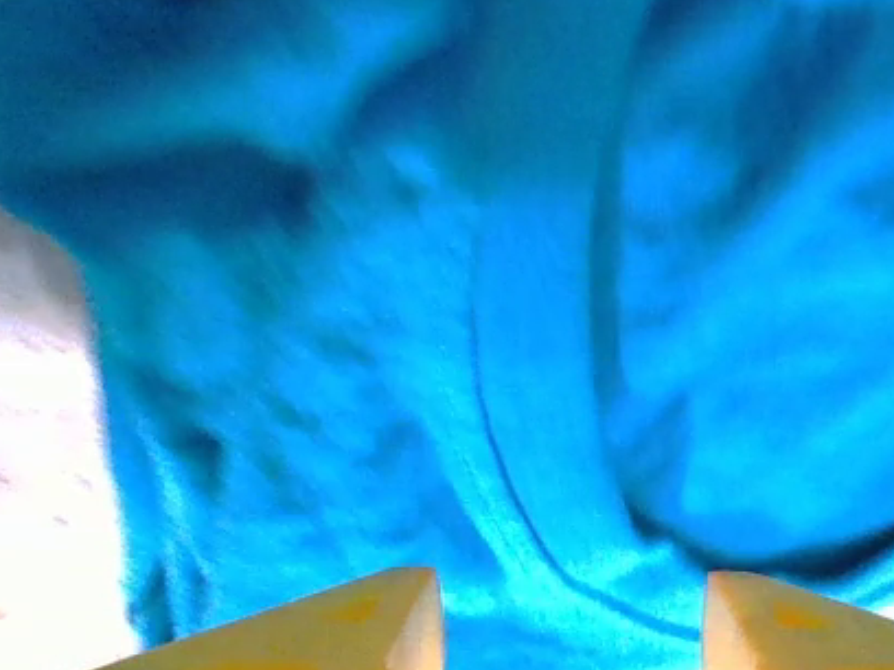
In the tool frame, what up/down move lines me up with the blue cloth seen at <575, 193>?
up: 0.036 m
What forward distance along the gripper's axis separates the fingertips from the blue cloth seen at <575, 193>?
0.035 m
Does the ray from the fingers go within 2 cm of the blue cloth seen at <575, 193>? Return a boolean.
false
